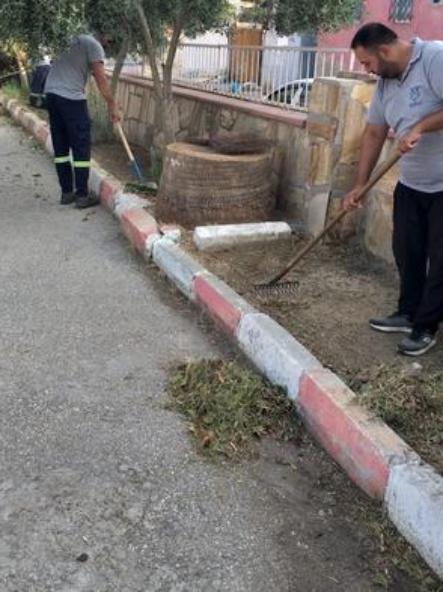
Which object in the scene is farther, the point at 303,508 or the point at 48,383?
the point at 48,383

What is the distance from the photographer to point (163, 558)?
252 cm

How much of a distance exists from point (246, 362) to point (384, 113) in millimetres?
1506

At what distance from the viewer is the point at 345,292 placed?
192 inches

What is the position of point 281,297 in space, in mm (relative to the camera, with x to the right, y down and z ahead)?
(372, 7, 4776)

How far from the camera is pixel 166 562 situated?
2.50 meters

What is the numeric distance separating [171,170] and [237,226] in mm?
764

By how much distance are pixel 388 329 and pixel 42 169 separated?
247 inches

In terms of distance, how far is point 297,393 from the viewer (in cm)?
344

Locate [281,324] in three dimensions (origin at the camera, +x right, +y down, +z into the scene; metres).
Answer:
(0.34, 0.16, 4.32)

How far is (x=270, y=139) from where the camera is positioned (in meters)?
6.65

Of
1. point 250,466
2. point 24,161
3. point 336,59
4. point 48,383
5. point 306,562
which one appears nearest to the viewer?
point 306,562

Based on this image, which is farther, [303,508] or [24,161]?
[24,161]

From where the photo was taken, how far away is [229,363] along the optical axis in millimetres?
3876

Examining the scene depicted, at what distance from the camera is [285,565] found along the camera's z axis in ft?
8.31

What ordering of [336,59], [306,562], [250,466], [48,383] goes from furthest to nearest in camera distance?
[336,59] > [48,383] > [250,466] > [306,562]

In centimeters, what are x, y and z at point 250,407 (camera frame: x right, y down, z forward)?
(13, 50, 344)

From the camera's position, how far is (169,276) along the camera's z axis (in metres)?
5.26

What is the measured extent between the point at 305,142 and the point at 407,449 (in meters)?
3.80

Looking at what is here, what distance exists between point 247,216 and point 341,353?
2402mm

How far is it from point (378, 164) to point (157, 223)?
6.24 ft

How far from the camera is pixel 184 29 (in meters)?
7.92

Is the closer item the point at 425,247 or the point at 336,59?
the point at 425,247
